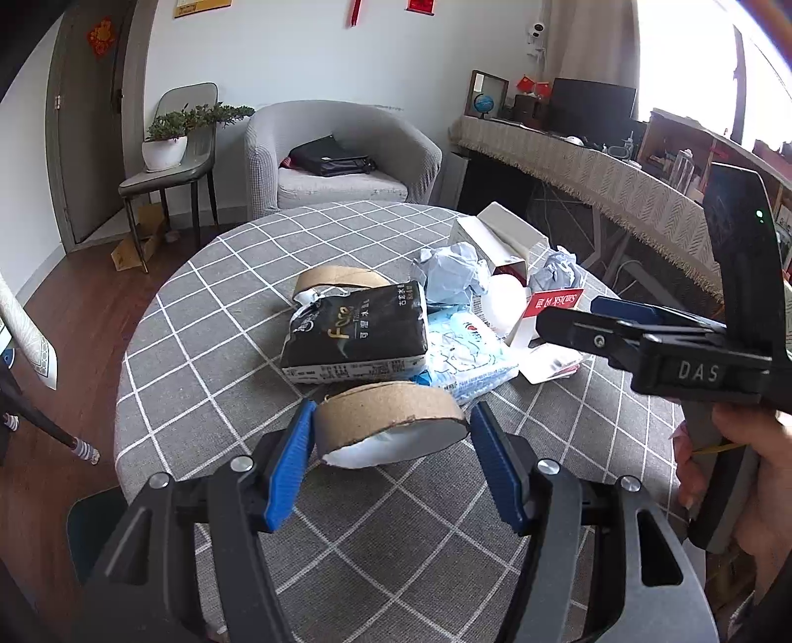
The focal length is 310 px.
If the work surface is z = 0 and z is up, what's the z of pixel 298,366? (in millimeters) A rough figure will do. roughly 20 millimeters
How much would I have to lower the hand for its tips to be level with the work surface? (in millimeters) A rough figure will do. roughly 18 millimeters
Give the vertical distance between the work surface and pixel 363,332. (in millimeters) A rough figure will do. roughly 32 millimeters
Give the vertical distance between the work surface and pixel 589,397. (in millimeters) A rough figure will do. roughly 0 millimeters
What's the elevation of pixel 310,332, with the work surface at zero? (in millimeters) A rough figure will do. roughly 27 millimeters
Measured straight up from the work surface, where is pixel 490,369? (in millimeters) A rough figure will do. roughly 18 millimeters
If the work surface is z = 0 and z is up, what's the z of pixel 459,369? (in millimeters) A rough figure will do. roughly 18 millimeters
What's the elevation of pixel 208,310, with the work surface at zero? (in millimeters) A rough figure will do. roughly 0 millimeters
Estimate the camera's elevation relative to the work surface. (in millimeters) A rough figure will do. roughly 130 millimeters
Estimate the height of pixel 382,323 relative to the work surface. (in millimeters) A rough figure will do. roughly 35 millimeters
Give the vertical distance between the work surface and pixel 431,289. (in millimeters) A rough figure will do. roughly 35 millimeters
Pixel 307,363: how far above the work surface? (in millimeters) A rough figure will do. roughly 22 millimeters
